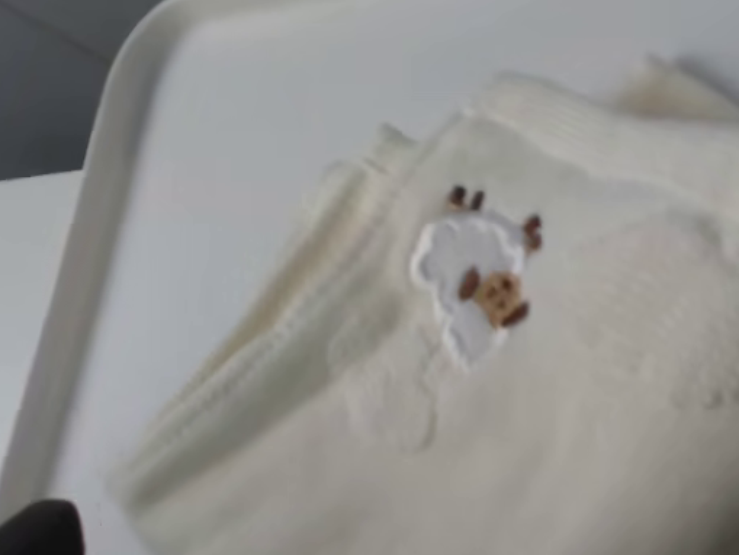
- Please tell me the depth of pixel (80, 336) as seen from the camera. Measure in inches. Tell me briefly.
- I'd say 12.1 inches.
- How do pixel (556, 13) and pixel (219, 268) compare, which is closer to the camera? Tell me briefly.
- Closer: pixel (556, 13)
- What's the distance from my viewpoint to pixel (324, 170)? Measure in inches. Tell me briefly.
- 10.5 inches, roughly.
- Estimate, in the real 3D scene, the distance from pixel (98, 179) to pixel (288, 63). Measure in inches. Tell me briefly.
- That's roughly 3.3 inches.
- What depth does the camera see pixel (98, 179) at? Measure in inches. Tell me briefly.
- 12.7 inches from the camera.
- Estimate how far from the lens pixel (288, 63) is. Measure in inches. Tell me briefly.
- Pixel (288, 63) sits about 11.6 inches away.
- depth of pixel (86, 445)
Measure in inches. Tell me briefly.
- I'd say 11.7 inches.
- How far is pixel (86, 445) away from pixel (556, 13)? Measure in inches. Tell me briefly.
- About 7.9 inches, straight-line.
